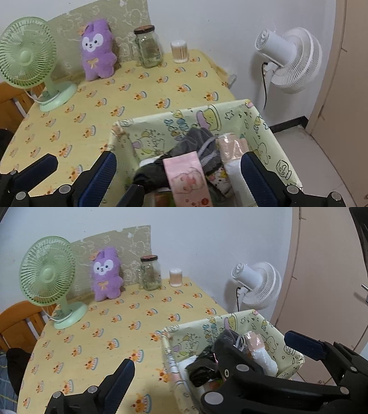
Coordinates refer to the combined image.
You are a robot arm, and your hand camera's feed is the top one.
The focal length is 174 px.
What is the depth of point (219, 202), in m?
0.184
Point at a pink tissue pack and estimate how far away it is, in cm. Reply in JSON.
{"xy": [191, 183], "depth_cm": 17.7}
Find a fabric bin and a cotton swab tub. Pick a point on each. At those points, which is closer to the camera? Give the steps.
Fabric bin: pixel (275, 147), depth ≈ 16.5 cm
Cotton swab tub: pixel (179, 51), depth ≈ 57.3 cm
Comparison: 16.5 < 57.3
Answer: fabric bin
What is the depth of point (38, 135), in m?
0.377
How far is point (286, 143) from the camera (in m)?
1.077
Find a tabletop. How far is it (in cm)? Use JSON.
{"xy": [129, 105], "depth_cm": 42.9}
